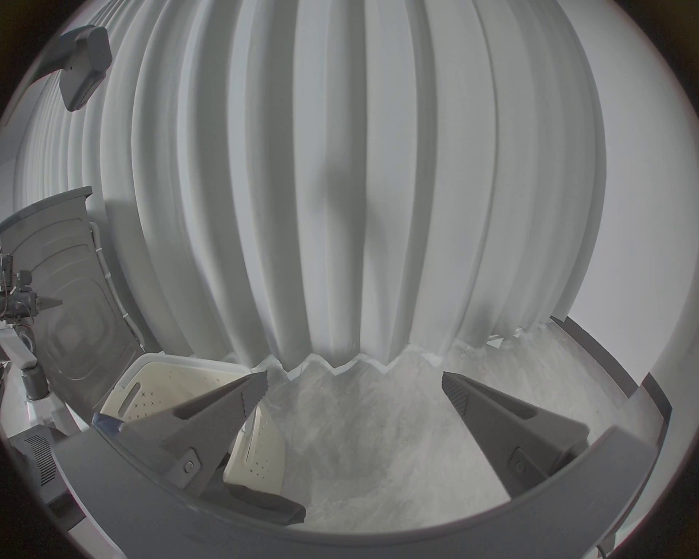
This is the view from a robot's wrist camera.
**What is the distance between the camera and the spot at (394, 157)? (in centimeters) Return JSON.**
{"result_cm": 43.8}

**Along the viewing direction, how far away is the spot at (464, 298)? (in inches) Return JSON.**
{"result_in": 24.5}

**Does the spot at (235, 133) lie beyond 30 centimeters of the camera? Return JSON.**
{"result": true}

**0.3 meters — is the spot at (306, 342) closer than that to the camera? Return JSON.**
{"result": false}

